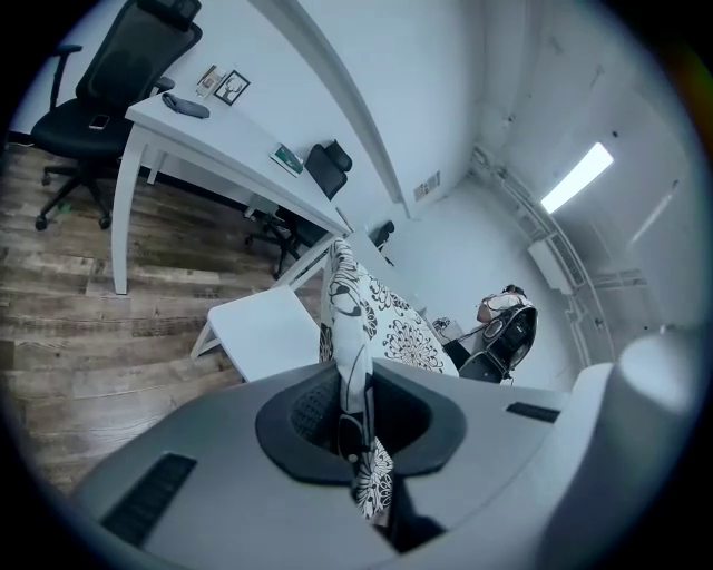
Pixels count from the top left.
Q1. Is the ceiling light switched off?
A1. No, the ceiling light is on.

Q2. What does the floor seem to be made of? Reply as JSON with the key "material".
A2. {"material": "wood or wood-look planks"}

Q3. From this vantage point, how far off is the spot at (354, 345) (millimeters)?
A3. 93 millimetres

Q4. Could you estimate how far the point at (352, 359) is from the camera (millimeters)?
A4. 90 millimetres

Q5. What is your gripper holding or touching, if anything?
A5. It is holding a white cloth with a dark floral pattern.

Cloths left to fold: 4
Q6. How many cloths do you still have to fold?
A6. 4 cloths

